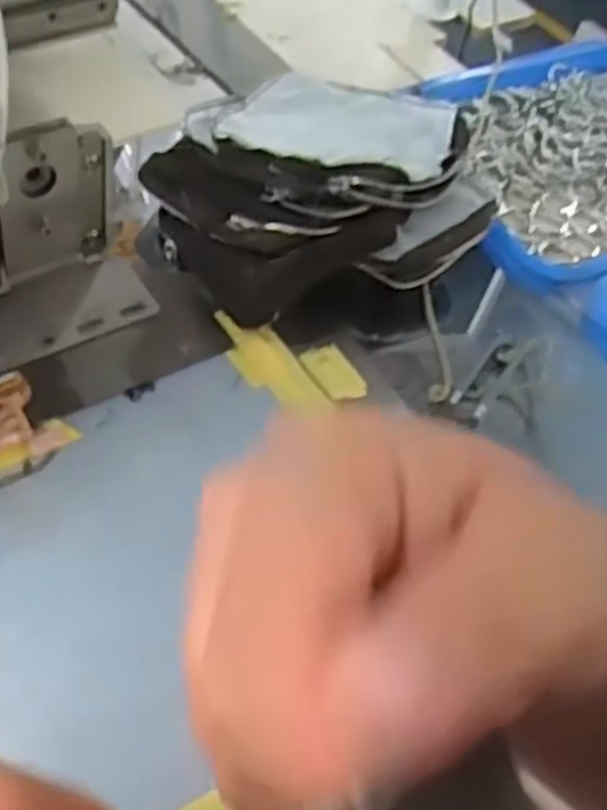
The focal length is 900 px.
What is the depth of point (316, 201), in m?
0.53
